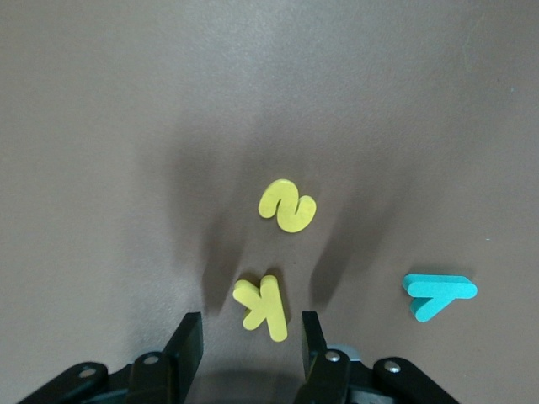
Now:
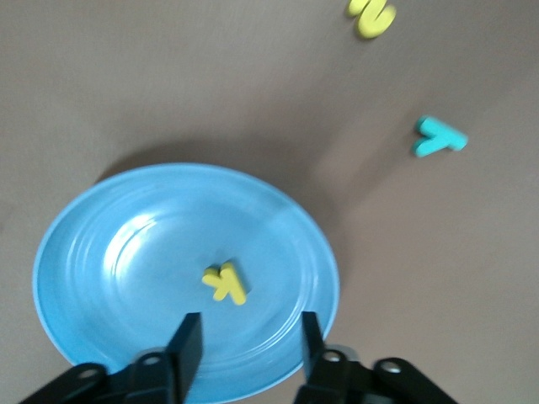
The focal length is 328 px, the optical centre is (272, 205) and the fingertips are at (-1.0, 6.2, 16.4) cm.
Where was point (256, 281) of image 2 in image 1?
out of view
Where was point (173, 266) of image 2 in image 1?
out of view
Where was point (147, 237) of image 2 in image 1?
out of view
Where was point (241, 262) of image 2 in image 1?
out of view
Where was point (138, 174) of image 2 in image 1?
out of view
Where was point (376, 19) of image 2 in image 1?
[296, 213]
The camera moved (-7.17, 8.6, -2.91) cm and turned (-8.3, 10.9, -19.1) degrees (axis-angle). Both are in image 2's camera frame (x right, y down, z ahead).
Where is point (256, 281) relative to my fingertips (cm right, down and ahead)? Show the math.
Match in image 1: out of view, so can't triangulate
Depth ≈ 23.6 cm
Right of the camera = (x - centre x) × depth / focal length = (256 - 272) × 23.6 / 328 = -1.2 cm
Down from the camera = (y - centre y) × depth / focal length = (281 - 205) × 23.6 / 328 = 5.5 cm
From the fingertips = (right, down, depth) - fingertips = (-1.2, 5.5, 23.6) - (-1.0, 6.2, 16.4) = (-0.2, -0.7, 7.2) cm
Between the fingers? no
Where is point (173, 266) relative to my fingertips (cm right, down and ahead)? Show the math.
Match in image 1: out of view, so can't triangulate
Depth ≈ 22.5 cm
Right of the camera = (x - centre x) × depth / focal length = (173 - 272) × 22.5 / 328 = -6.8 cm
Down from the camera = (y - centre y) × depth / focal length = (266 - 205) × 22.5 / 328 = 4.2 cm
From the fingertips = (right, down, depth) - fingertips = (-6.8, 4.2, 22.5) - (-1.0, 6.2, 16.4) = (-5.8, -2.0, 6.1) cm
Between the fingers? no
